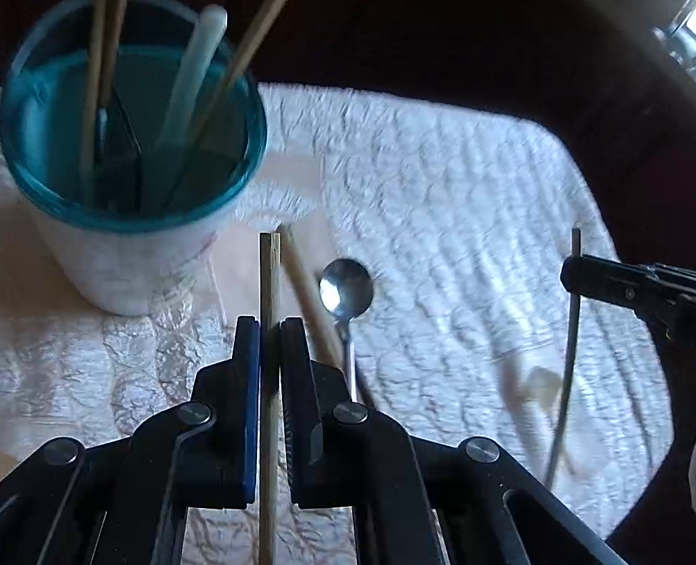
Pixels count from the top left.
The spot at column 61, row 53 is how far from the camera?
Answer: 14.2 centimeters
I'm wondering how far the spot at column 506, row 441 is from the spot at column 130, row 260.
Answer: 27.0 centimeters
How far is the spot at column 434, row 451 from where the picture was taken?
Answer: 8.0 centimeters
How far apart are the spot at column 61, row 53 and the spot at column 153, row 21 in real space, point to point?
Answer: 4.8 centimeters
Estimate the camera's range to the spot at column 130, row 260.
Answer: 15.2 centimeters
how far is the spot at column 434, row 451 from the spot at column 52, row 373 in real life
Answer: 19.3 centimeters
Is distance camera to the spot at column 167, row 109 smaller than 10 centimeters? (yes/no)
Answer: no
